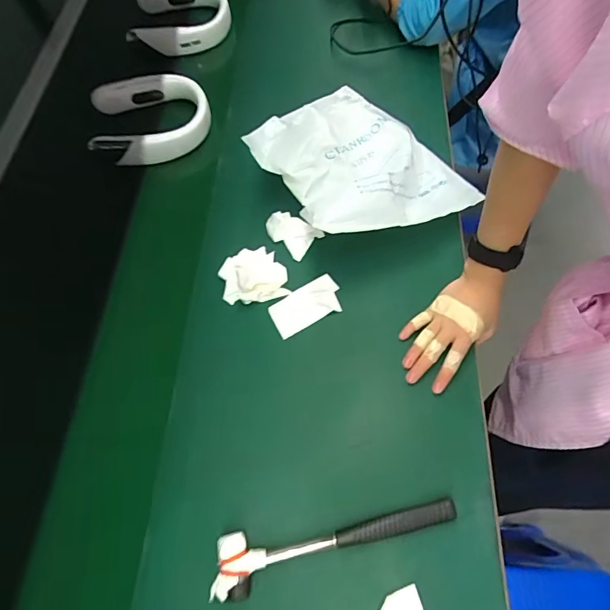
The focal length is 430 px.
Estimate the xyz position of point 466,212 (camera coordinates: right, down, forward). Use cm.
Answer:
(22.6, -12.9, 58.6)

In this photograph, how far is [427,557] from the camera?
0.451m

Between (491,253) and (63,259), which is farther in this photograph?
(63,259)

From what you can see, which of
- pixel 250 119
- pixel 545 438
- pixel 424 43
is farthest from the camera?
pixel 250 119

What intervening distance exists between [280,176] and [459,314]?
31.8cm

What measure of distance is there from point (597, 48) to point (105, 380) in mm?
735

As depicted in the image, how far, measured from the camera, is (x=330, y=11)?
93.4cm

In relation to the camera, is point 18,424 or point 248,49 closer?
point 18,424

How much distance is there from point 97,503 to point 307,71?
1.046 meters

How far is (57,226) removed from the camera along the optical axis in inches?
30.22

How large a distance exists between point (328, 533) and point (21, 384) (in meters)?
0.532

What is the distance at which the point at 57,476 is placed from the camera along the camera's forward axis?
68.3cm

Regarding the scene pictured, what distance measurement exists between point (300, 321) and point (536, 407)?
0.300 meters

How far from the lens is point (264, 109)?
1.151m

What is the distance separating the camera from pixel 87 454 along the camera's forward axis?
0.702 m

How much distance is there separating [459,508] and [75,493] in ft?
1.880

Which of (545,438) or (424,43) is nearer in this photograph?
(545,438)

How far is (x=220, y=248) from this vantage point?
0.640 m

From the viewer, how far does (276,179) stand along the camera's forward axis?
62.9cm

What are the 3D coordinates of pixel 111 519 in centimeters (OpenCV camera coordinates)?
(-30.3, 33.5, 69.2)

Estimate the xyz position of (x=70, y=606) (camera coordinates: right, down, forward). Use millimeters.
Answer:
(-330, 426, 628)

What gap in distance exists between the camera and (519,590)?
65.5cm

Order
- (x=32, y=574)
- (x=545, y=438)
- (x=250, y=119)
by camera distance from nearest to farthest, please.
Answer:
(x=545, y=438)
(x=32, y=574)
(x=250, y=119)
